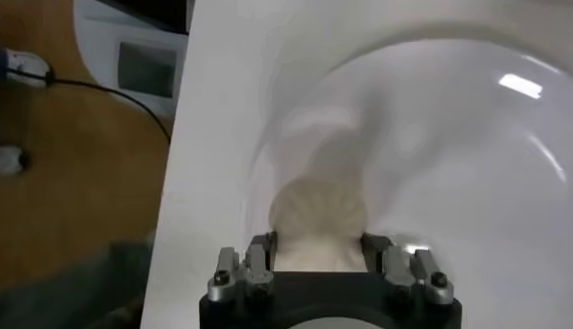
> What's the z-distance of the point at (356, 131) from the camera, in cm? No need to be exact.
Approximately 27 centimeters.
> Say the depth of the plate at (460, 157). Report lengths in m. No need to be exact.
Approximately 0.26 meters.
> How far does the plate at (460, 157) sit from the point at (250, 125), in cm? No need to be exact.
Approximately 18 centimeters.
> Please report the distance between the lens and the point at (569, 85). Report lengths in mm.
Approximately 227 millimeters.
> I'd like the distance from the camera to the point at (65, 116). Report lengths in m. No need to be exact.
Approximately 1.25 meters.
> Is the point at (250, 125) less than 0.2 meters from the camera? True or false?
False.
